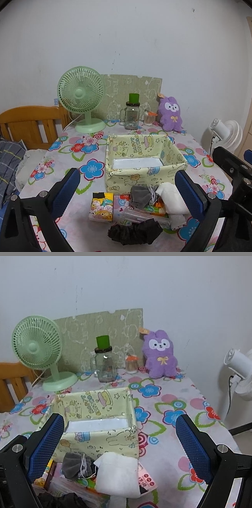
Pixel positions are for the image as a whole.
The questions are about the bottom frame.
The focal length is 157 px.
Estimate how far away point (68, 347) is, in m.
0.744
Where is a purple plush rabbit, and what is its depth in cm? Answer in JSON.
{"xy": [160, 355], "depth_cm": 62.2}
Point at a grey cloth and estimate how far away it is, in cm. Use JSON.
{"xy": [72, 465], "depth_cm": 23.4}
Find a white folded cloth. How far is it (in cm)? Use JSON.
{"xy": [117, 475], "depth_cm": 22.0}
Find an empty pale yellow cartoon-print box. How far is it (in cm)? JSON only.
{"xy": [95, 441], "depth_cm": 26.0}
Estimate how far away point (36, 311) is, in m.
0.665
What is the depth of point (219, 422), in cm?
34.5
